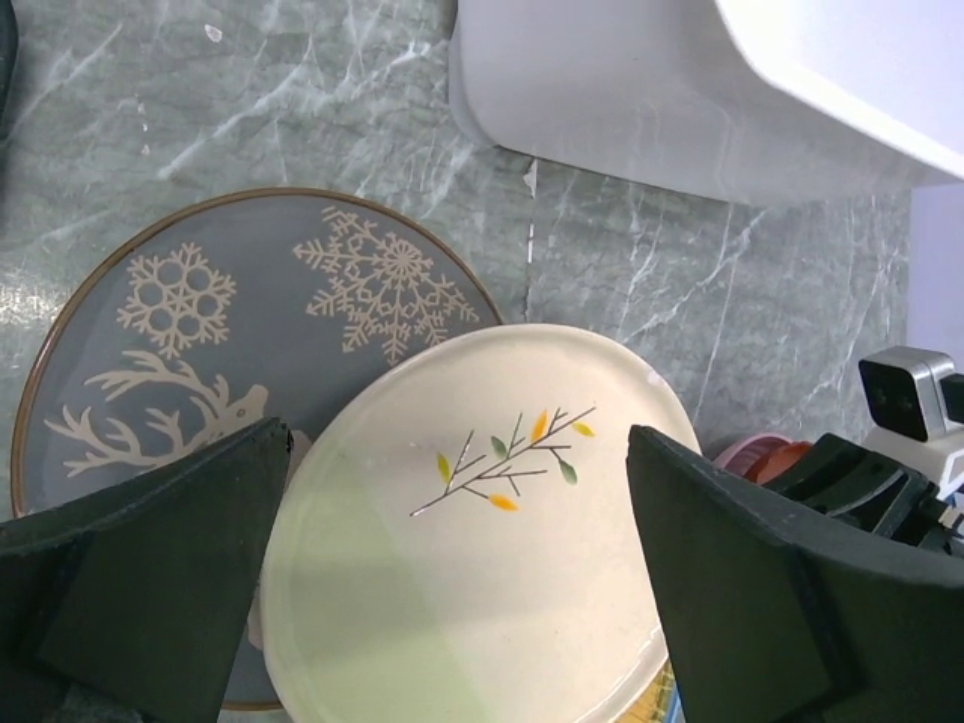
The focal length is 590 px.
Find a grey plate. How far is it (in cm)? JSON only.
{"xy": [198, 333], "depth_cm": 22.9}
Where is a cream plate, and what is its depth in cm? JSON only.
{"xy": [482, 527], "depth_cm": 25.4}
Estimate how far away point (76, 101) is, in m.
0.215
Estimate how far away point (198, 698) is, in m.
0.103
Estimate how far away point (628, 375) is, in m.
0.261
